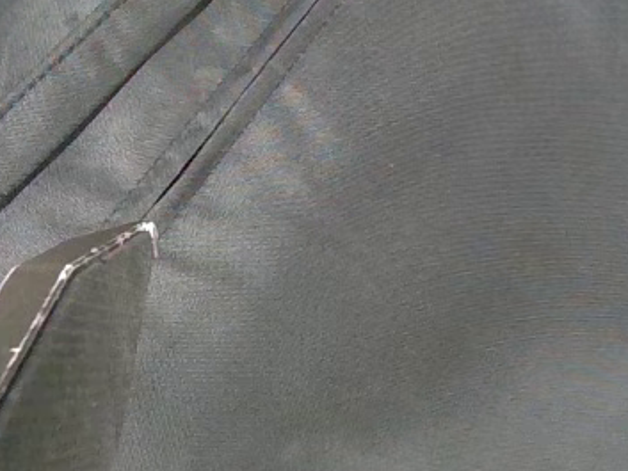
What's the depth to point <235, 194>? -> approximately 22.4 centimeters
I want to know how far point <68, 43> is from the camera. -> approximately 21.5 centimeters
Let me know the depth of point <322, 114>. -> approximately 23.8 centimeters
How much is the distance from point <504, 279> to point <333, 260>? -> approximately 6.6 centimeters
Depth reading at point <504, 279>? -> approximately 25.1 centimeters
